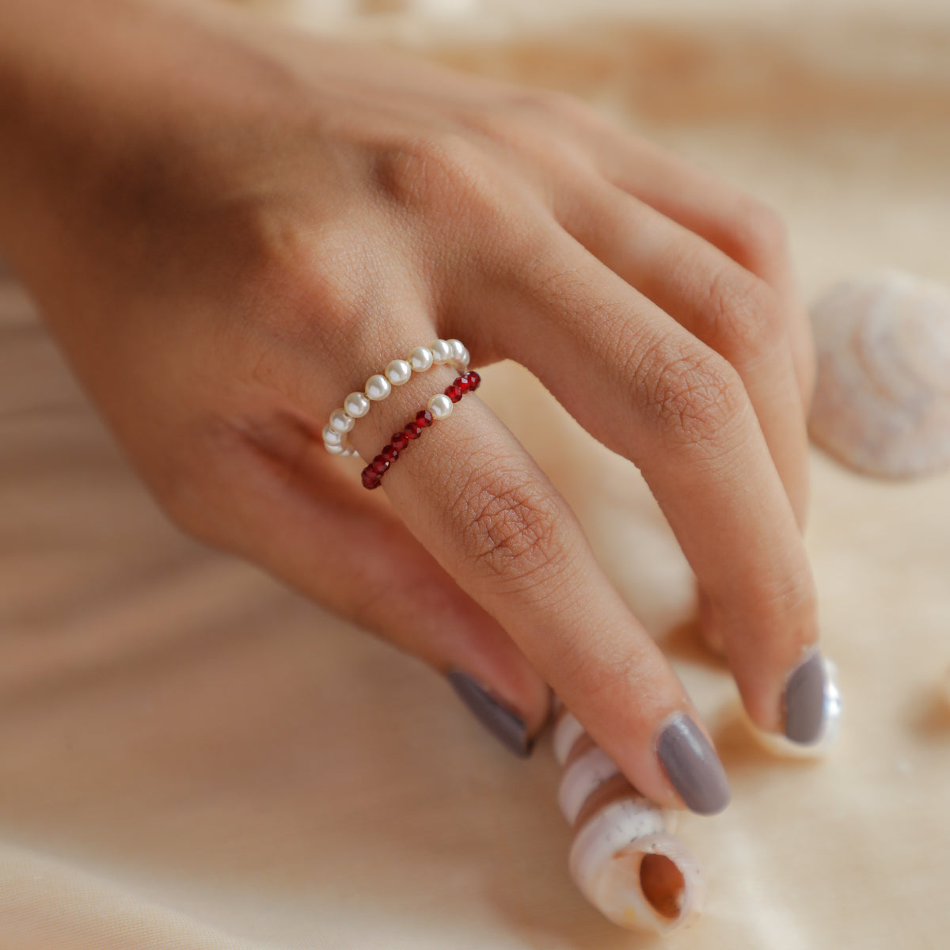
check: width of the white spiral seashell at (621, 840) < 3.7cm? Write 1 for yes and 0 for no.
1
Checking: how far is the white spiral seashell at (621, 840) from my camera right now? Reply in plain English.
The photo places the white spiral seashell at (621, 840) at a depth of 18.1cm.
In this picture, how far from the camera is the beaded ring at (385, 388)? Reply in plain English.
The beaded ring at (385, 388) appears at a camera distance of 18.5cm.
